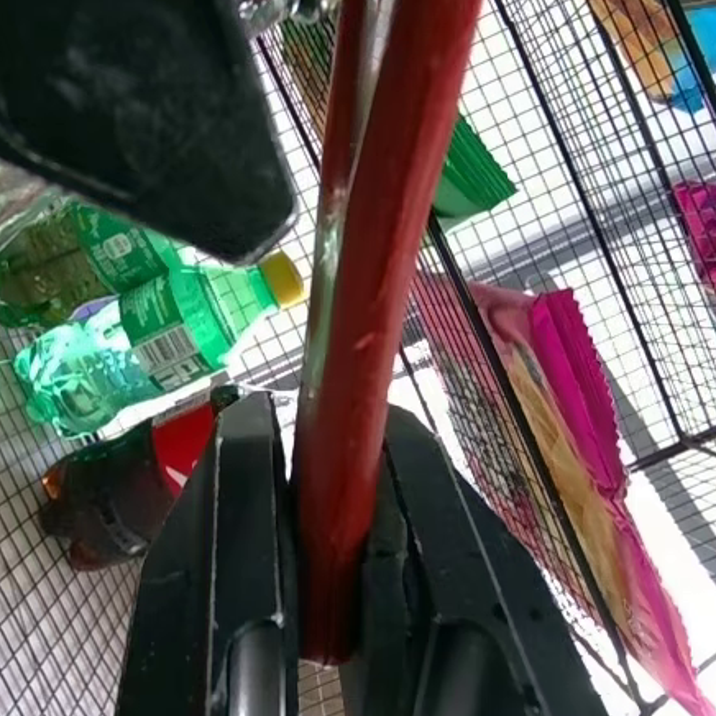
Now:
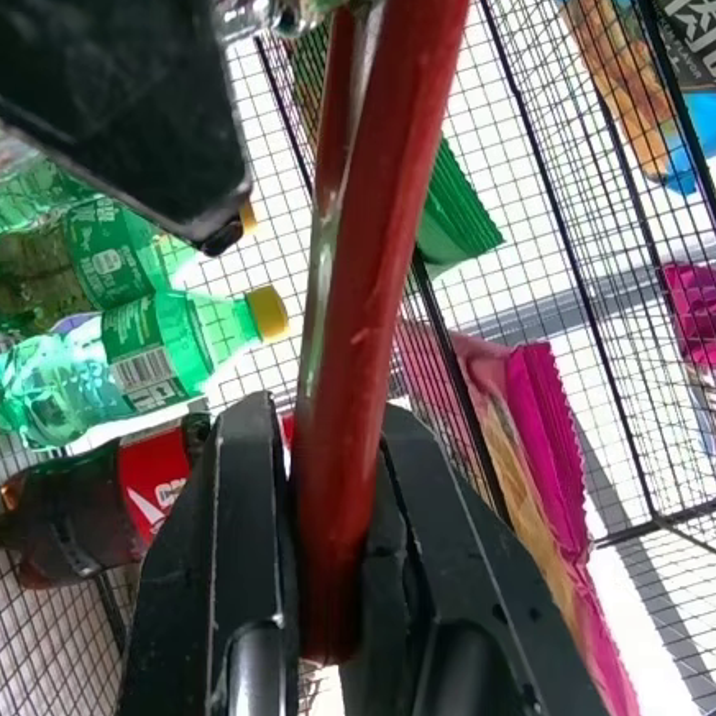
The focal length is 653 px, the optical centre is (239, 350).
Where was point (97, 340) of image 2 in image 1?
[118, 325]
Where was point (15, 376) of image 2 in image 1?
[42, 369]
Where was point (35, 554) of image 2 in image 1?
[83, 537]
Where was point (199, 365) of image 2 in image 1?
[219, 336]
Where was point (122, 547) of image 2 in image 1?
hidden
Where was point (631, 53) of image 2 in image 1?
out of view
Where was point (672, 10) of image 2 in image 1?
out of view
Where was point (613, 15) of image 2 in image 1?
out of view
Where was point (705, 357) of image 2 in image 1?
out of view
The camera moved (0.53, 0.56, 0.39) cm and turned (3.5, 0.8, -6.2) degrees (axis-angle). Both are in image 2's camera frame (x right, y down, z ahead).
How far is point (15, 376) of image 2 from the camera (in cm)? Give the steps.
In image 1: (42, 369)
Lens distortion: small
Corrected for the turn = (42, 369) rotated by (-3.5, -0.8, 6.2) degrees = (28, 387)
Shift in x = 28 - 15 = 13 px
Pixels from centre = 28 - 239 = -211 px
Depth = (focal length × move right - pixels from centre × move ahead) / shift = (653 × 0.53 - (-211) × 0.39) / 13 = (346.09 - (-82.29)) / 13 = 428.38 / 13 = 33.0 cm
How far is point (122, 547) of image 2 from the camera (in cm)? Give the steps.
In image 1: hidden, so can't triangulate
Depth by eye ≈ 28.8 cm
